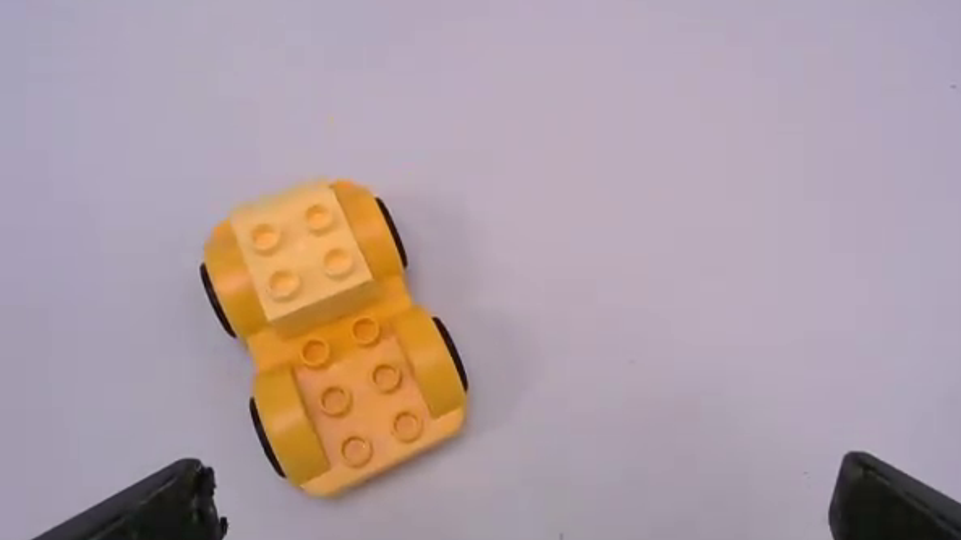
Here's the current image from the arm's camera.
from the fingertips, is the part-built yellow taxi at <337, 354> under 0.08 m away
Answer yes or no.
no
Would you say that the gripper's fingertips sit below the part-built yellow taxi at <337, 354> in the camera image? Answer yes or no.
yes
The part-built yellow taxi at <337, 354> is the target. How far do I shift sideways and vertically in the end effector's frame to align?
0.056 m to the left / 0.037 m down
